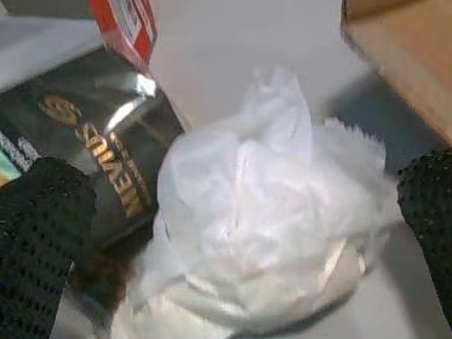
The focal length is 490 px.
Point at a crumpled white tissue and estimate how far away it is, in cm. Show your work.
Position in the image: (246, 213)
Edge pixels: (159, 177), (338, 298)
Apparent span = sqrt((338 - 159)**2 + (298 - 177)**2) = 216 px
Real span ~ 4.4 cm
Distance = focal length * real span / apparent span = 490 * 4.4 / 216 = 10.0 cm
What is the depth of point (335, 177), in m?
0.100
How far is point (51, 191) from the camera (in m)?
0.083
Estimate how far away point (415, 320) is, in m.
0.103
